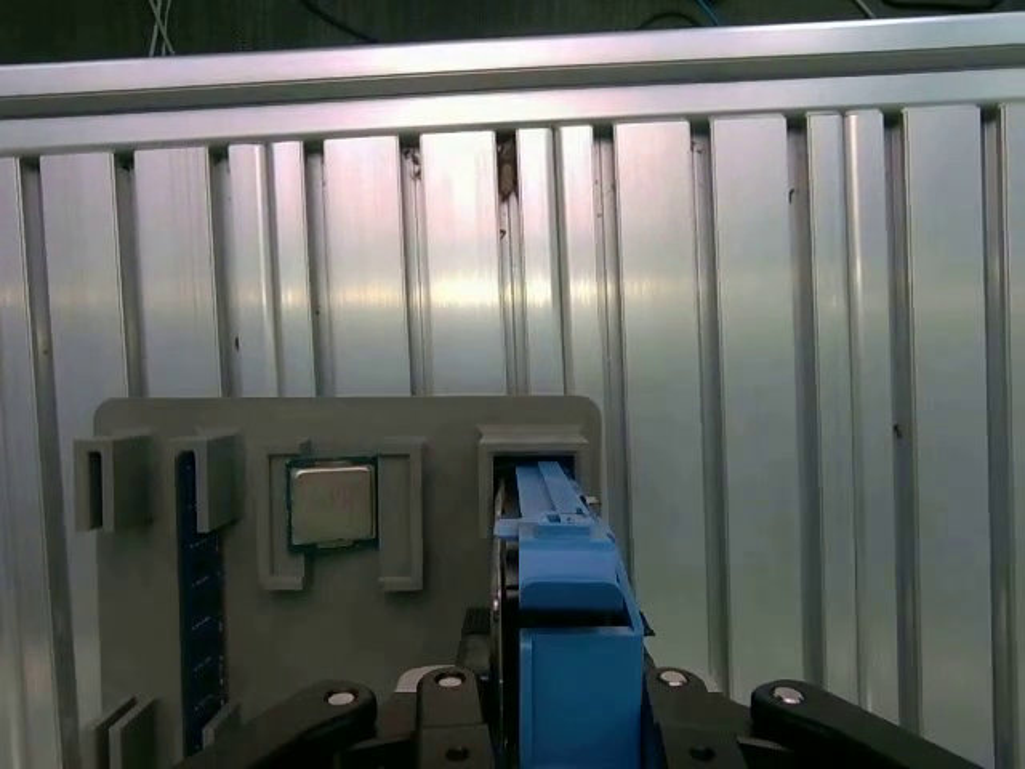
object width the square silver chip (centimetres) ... 3.2
